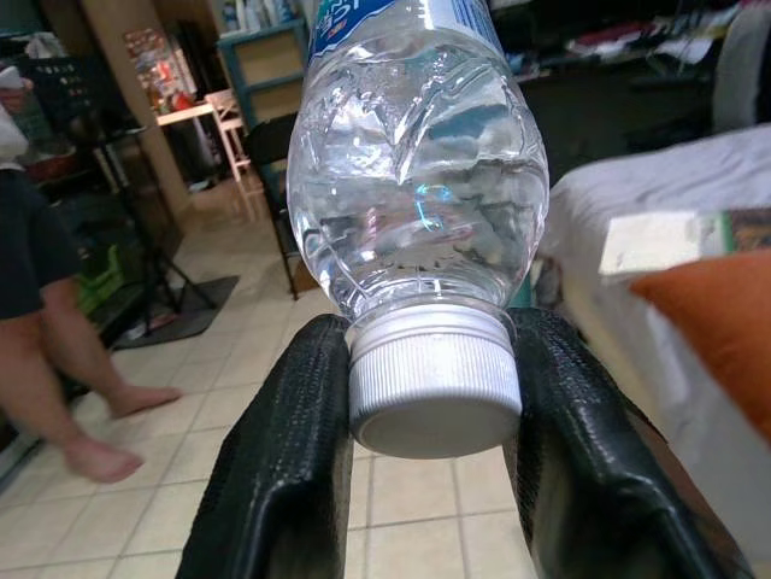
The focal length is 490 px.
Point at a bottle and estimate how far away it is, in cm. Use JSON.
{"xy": [418, 181], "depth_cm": 9.7}
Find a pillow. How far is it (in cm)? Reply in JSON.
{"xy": [716, 300], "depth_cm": 40.4}
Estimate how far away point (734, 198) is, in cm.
81.6
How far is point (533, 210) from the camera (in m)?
0.107
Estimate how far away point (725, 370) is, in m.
0.389
